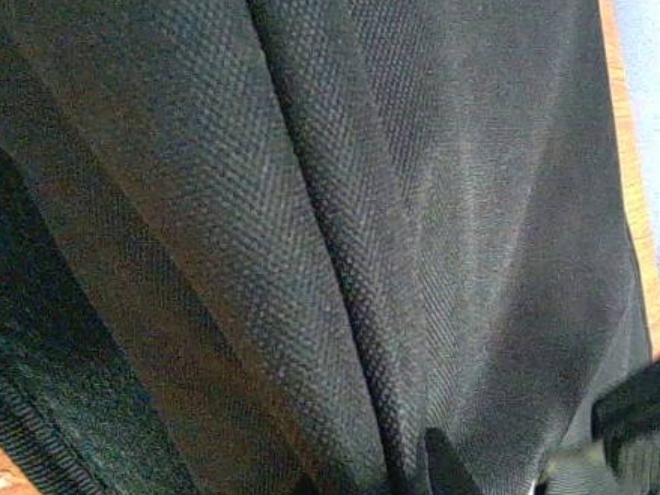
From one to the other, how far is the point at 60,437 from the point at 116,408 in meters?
0.013

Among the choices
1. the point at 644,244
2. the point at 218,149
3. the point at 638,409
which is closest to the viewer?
the point at 218,149

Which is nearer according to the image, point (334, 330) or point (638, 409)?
point (334, 330)

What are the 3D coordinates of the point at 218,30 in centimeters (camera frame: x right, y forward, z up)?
(-1.3, 7.2, 2.6)

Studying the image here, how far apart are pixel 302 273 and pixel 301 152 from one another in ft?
0.052

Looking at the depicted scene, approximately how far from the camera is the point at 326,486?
0.071m

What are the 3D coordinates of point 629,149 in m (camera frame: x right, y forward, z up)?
(0.277, 0.521, 0.091)

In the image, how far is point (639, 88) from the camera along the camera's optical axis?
558mm

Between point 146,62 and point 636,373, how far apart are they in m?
0.109

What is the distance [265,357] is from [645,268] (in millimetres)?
518

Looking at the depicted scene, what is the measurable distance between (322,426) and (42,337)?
0.098 m

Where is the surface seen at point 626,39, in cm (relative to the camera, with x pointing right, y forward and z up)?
(29.5, 56.1, 20.7)

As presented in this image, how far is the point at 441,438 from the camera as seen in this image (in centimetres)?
8.6

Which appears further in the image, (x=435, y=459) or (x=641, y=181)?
(x=641, y=181)

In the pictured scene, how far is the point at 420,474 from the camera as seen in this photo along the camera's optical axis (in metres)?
0.077

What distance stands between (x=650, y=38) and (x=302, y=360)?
60.7 cm

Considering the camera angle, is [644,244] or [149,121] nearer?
[149,121]

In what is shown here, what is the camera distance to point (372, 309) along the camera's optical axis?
0.263 ft

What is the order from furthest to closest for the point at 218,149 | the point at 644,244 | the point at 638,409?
the point at 644,244, the point at 638,409, the point at 218,149

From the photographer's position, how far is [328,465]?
0.073 metres

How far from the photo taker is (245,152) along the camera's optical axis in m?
0.073

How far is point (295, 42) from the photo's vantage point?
0.249ft

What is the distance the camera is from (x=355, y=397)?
77 mm
